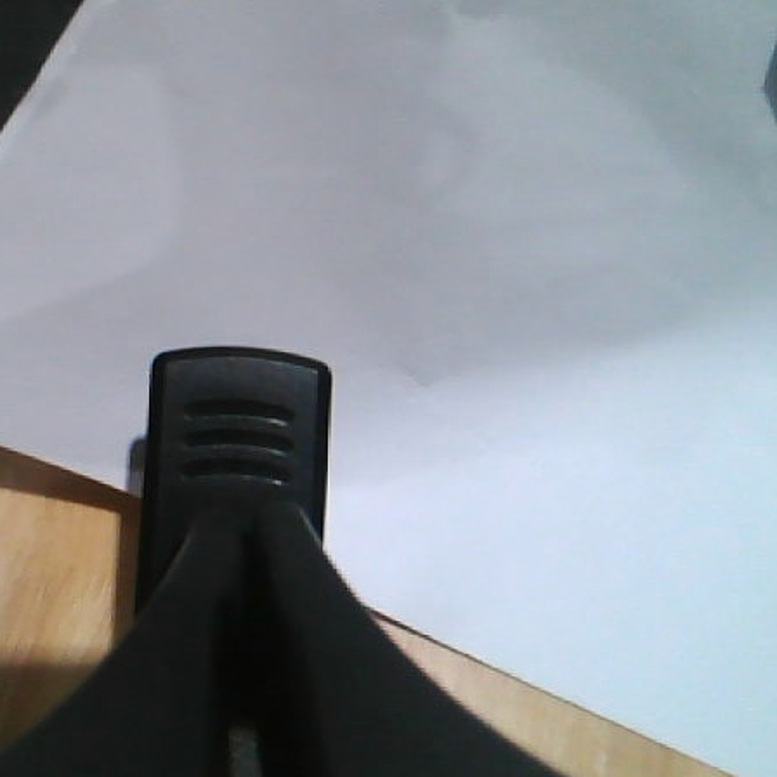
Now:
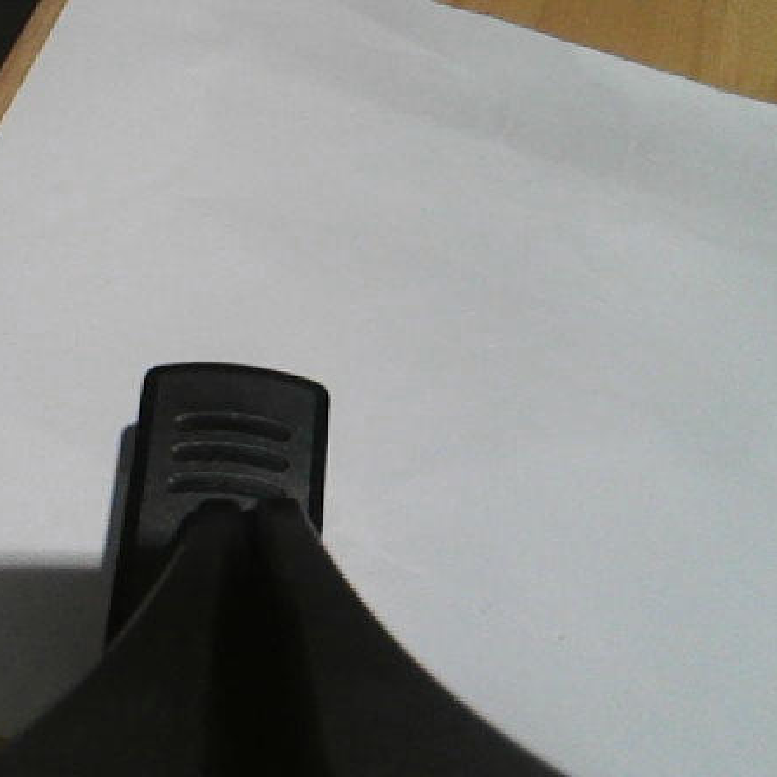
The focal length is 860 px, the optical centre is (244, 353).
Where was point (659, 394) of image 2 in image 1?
[605, 381]
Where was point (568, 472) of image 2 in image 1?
[530, 449]
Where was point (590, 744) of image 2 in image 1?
[561, 673]
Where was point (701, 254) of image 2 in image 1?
[634, 263]
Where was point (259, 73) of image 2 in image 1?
[252, 133]
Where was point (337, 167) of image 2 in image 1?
[322, 207]
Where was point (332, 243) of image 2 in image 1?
[321, 270]
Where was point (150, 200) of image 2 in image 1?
[165, 242]
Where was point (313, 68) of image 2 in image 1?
[297, 127]
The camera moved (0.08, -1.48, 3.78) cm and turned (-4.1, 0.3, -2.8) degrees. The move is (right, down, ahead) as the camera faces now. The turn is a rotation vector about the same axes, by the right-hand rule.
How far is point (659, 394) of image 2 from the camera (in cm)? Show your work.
In image 1: (605, 381)
Lens distortion: small
Without the rotation = (605, 381) rotated by (4.1, -0.3, 2.8) degrees = (599, 337)
Shift in x = 599 - 659 = -60 px
Pixels from centre = 599 - 244 = 355 px
Depth = (focal length × move right - pixels from centre × move ahead) / shift = (860 × 0.08 - 355 × 3.78) / (-60) = (68.8 - 1341.9) / (-60) = -1273.1 / (-60) = 21.2 cm
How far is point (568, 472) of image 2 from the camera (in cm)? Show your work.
In image 1: (530, 449)
Lens distortion: small
Without the rotation = (530, 449) rotated by (4.1, -0.3, 2.8) degrees = (520, 401)
Shift in y = 401 - 472 = -71 px
Pixels from centre = 401 - 353 = 48 px
Depth = (focal length × move down - pixels from centre × move ahead) / shift = (860 × (-1.48) - 48 × 3.78) / (-71) = (-1272.8 - 181.44) / (-71) = -1454.24 / (-71) = 20.5 cm
